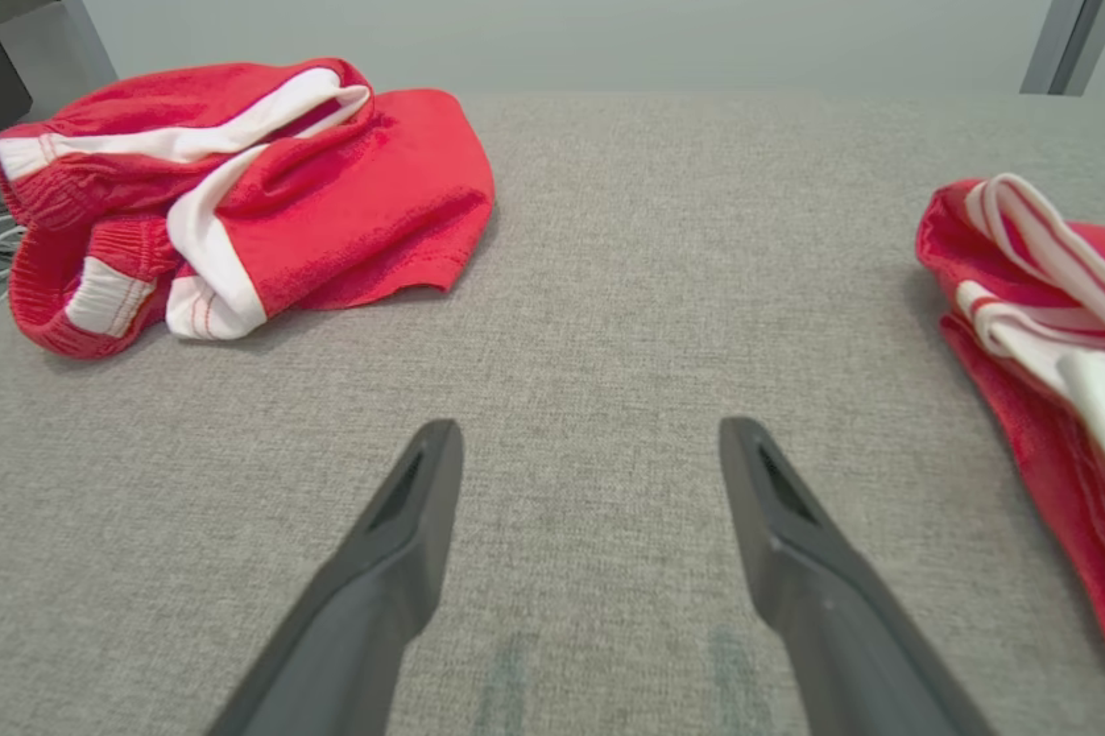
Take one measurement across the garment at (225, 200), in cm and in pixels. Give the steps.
Physical span ≈ 15.7 cm
Edges: (28, 228), (488, 163)
Span in the image = √((488 − 28)² + (228 − 163)²) = 465 px
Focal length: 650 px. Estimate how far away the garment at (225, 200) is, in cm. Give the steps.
Depth = focal length × physical span / span in the image = 650 × 15.7 / 465 = 21.9 cm
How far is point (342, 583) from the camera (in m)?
0.07
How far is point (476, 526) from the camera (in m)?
0.16
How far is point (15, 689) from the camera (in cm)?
14.6
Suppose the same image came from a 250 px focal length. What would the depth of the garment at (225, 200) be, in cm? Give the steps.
Depth = focal length × physical span / span in the image = 250 × 15.7 / 465 = 8.4 cm
